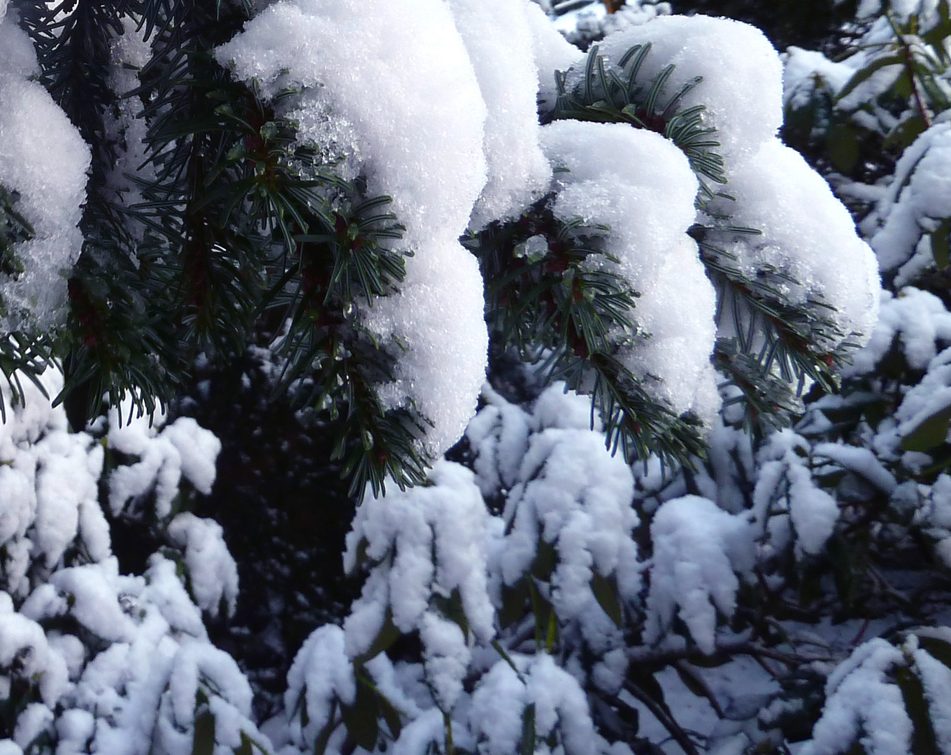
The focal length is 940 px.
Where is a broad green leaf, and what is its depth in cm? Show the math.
Location: (363, 716)
Opposite edges: (361, 676), (363, 749)
Size in pixels = sqrt((363 - 361)**2 + (749 - 676)**2) = 73 px
Actual size ~ 7.3 cm
Depth = focal length * actual size / size in pixels = 940 * 7.3 / 73 = 94.0 cm
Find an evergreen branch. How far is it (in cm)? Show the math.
Location: (577, 326)
Opposite edges: (507, 224), (676, 465)
Size in pixels = sqrt((676 - 507)**2 + (465 - 224)**2) = 294 px
Actual size ~ 14.3 cm
Depth = focal length * actual size / size in pixels = 940 * 14.3 / 294 = 45.7 cm
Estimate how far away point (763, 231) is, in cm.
47.9
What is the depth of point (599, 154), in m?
0.452
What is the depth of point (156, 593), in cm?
98.6
